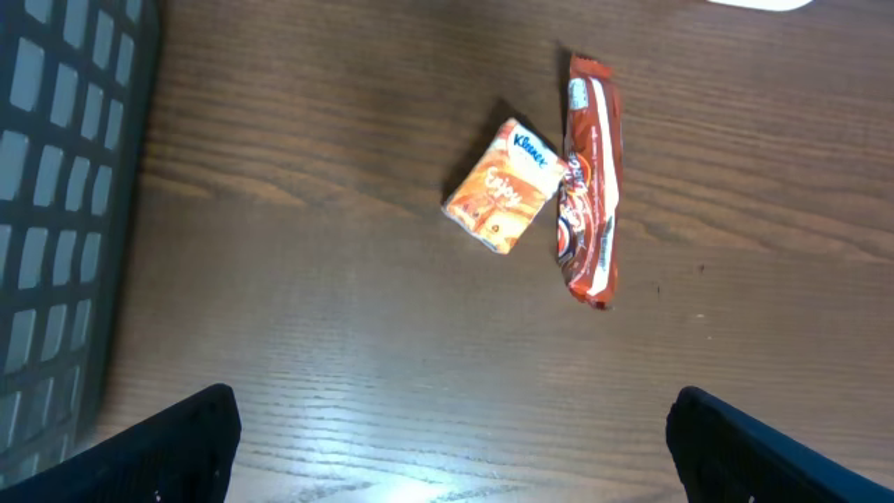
The longest measurement of the brown snack bar at pixel (591,183) is around 167 millimetres.
Measured across, the brown snack bar at pixel (591,183) comes to 38 millimetres.
From the look of it, the brown snack bar at pixel (591,183) is 304 millimetres from the camera.
